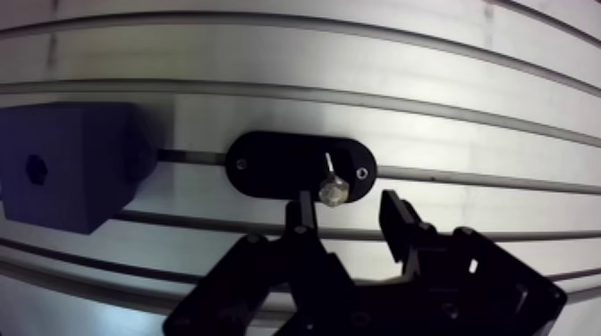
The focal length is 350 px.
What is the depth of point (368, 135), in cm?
23.6
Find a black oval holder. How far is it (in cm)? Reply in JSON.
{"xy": [277, 164], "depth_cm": 22.8}
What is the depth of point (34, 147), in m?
0.163
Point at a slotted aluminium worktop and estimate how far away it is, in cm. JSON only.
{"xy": [466, 108], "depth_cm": 23.3}
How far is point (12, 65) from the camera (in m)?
0.216
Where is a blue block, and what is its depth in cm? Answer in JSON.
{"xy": [75, 164], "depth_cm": 16.6}
